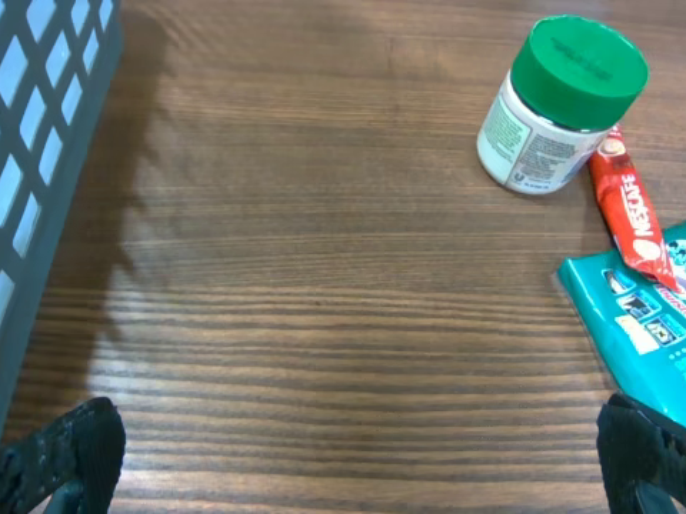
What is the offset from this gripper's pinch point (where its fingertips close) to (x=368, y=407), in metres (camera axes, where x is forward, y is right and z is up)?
(0.123, 0.008, -0.037)

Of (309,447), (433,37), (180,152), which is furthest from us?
(433,37)

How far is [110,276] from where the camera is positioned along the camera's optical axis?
23.8 cm

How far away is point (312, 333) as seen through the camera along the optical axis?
0.766 ft

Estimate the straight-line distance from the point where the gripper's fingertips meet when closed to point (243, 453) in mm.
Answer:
129

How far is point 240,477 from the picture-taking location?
19.8cm

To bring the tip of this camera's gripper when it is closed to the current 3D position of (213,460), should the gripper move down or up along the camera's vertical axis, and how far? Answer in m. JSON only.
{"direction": "down", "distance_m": 0.054}

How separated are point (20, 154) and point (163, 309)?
89mm

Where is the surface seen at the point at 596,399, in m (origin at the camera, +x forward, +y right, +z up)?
(0.229, 0.129, -0.073)

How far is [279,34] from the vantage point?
0.35 metres

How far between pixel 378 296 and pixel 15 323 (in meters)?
0.16

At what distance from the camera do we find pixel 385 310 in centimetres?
24.3

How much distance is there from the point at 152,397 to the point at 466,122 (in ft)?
0.85

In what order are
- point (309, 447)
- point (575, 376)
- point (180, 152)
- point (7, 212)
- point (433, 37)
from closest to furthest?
point (7, 212) → point (309, 447) → point (575, 376) → point (180, 152) → point (433, 37)

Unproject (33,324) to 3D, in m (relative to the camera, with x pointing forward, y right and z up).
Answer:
(0.221, -0.144, -0.032)

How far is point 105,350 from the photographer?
22.0cm

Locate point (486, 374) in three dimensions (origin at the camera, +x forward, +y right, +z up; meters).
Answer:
(0.231, 0.073, -0.060)

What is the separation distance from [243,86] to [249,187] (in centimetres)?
8.7

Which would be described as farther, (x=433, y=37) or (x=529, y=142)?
(x=433, y=37)

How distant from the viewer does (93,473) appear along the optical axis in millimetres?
86

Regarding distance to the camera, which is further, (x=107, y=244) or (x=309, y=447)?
(x=107, y=244)

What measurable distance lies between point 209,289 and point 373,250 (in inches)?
3.55

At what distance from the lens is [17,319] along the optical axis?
20.1cm

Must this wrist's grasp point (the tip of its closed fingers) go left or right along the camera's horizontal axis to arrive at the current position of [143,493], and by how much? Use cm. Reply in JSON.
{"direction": "left", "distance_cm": 8.5}

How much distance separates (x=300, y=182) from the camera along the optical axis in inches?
11.02

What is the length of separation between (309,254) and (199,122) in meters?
0.12

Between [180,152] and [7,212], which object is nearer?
[7,212]
